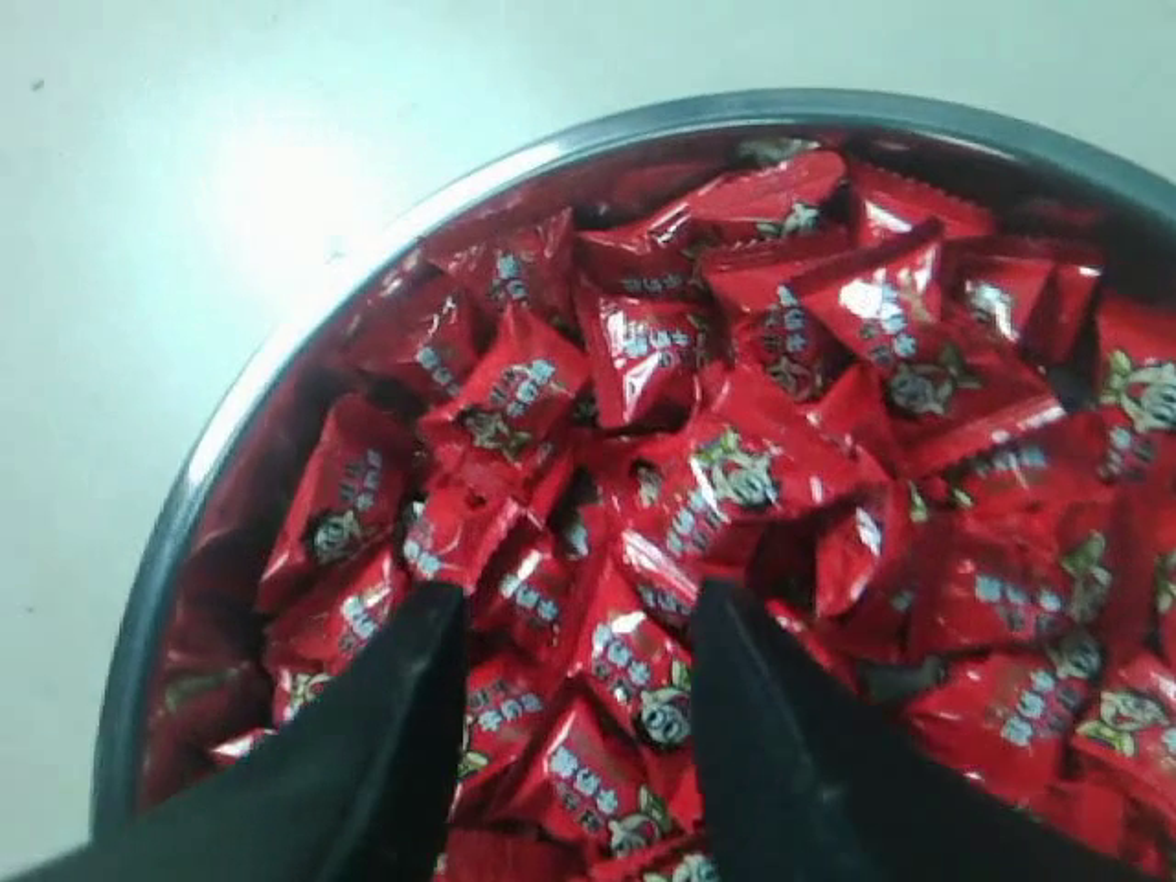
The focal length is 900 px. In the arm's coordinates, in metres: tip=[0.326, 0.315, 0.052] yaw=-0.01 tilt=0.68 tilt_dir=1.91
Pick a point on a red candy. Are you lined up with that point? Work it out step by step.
Red candy: pixel (634, 671)
Where the gripper would land if it went straight down: (647, 648)
Gap right in the picture ≈ -0.002 m
Gap up in the picture ≈ -0.004 m
Picture right, in the arm's axes = (cos(yaw), sin(yaw)) = (cos(-0.01), sin(-0.01)) = (1.000, -0.010)
Picture up, in the arm's axes = (-sin(yaw), cos(yaw)) = (0.010, 1.000)
Move = gap right × picture right + gap up × picture up = -0.002 × (1.000, -0.010) + (-0.004) × (0.010, 1.000) = (-0.002, -0.004) m
New position = tip + move = (0.326, 0.315) + (-0.002, -0.004) = (0.324, 0.311) m
Distance to move = √((-0.002)² + (-0.004)²) = 0.004 m
Lined up (within 0.02 m)? 0.004 < 0.02, so yes
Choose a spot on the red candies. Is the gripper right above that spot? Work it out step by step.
Red candies: pixel (735, 469)
Where the gripper would land if it went straight down: (647, 648)
Gap right in the picture ≈ 0.018 m
Gap up in the picture ≈ 0.031 m
Picture right, in the arm's axes = (cos(yaw), sin(yaw)) = (cos(-0.01), sin(-0.01)) = (1.000, -0.010)
Picture up, in the arm's axes = (-sin(yaw), cos(yaw)) = (0.010, 1.000)
Move = gap right × picture right + gap up × picture up = 0.018 × (1.000, -0.010) + 0.031 × (0.010, 1.000) = (0.018, 0.031) m
New position = tip + move = (0.326, 0.315) + (0.018, 0.031) = (0.344, 0.346) m
Distance to move = √(0.018² + 0.031²) = 0.036 m
Lined up (within 0.02 m)? 0.036 ≥ 0.02, so no
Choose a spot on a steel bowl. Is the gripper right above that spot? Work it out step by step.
Steel bowl: pixel (223, 432)
Where the gripper would land if it went straight down: (647, 648)
Gap right in the picture ≈ -0.084 m
Gap up in the picture ≈ 0.041 m
Picture right, in the arm's axes = (cos(yaw), sin(yaw)) = (cos(-0.01), sin(-0.01)) = (1.000, -0.010)
Picture up, in the arm's axes = (-sin(yaw), cos(yaw)) = (0.010, 1.000)
Move = gap right × picture right + gap up × picture up = -0.084 × (1.000, -0.010) + 0.041 × (0.010, 1.000) = (-0.084, 0.042) m
New position = tip + move = (0.326, 0.315) + (-0.084, 0.042) = (0.242, 0.357) m
Distance to move = √((-0.084)² + 0.042²) = 0.094 m
Lined up (within 0.02 m)? 0.094 ≥ 0.02, so no
